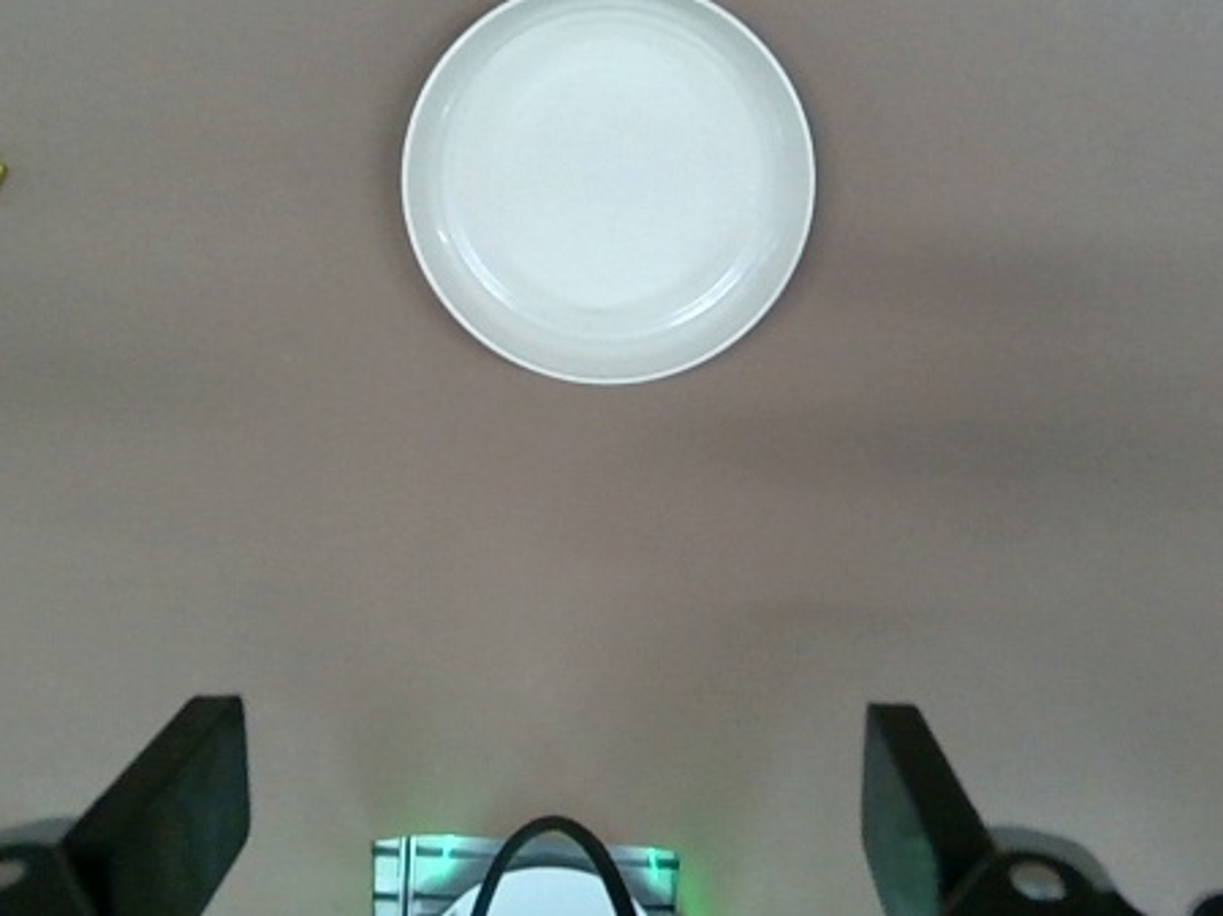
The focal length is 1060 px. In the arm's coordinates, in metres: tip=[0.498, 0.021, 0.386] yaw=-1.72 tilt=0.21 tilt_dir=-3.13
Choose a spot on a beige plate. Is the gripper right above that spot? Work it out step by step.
Beige plate: pixel (612, 183)
Going straight down, the gripper lands at: (578, 221)
Error right in the image ≈ 0.017 m
Error up in the image ≈ 0.019 m
Image right, in the arm's axes = (cos(yaw), sin(yaw)) = (cos(-1.72), sin(-1.72)) = (-0.149, -0.989)
Image up, in the arm's axes = (-sin(yaw), cos(yaw)) = (0.989, -0.149)
Move = error right × image right + error up × image up = 0.017 × (-0.149, -0.989) + 0.019 × (0.989, -0.149) = (0.016, -0.020) m
Goal = tip + move = (0.498, 0.021) + (0.016, -0.020) = (0.514, 0.001) m
Distance to move = √(0.016² + (-0.020)²) = 0.026 m
Lined up (within 0.02 m)? 0.026 ≥ 0.02, so no
